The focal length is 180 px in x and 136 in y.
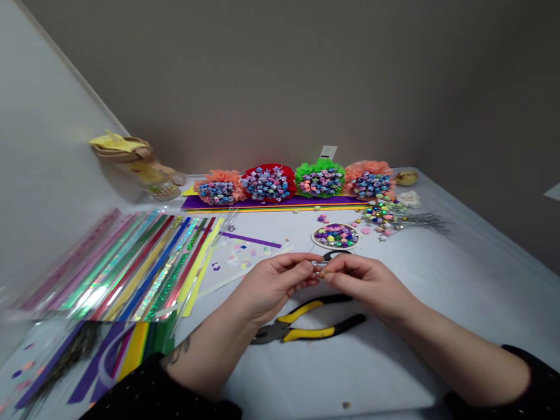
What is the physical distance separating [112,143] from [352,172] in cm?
48.6

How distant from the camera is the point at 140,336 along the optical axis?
25.4cm

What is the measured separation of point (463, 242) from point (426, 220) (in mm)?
81

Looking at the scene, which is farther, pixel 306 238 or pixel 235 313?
pixel 306 238

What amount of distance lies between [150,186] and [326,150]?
18.11 inches

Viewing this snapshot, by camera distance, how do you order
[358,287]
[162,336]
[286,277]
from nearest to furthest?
1. [358,287]
2. [286,277]
3. [162,336]

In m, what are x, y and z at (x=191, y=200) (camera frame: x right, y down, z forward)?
(-0.213, -0.031, 0.460)

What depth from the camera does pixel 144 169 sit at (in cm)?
40.0

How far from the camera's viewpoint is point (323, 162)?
411 millimetres

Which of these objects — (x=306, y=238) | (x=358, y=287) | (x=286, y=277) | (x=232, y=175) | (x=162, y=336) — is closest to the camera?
(x=358, y=287)

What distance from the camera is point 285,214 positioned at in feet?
1.37

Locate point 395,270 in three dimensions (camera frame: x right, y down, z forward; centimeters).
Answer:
(19.7, 13.6, 30.0)

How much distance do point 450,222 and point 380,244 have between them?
0.586ft

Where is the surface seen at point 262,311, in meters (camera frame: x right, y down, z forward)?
(-0.018, 0.148, 0.202)

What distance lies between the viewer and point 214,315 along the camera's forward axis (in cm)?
20.3

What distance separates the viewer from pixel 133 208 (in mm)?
468

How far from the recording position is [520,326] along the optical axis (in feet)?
0.76

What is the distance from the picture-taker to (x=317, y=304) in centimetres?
26.0

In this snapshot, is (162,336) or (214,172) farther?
(214,172)

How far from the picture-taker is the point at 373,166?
38.9 centimetres

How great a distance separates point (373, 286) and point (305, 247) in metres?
0.17

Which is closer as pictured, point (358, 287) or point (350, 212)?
point (358, 287)

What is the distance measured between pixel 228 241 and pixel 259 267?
0.520 ft
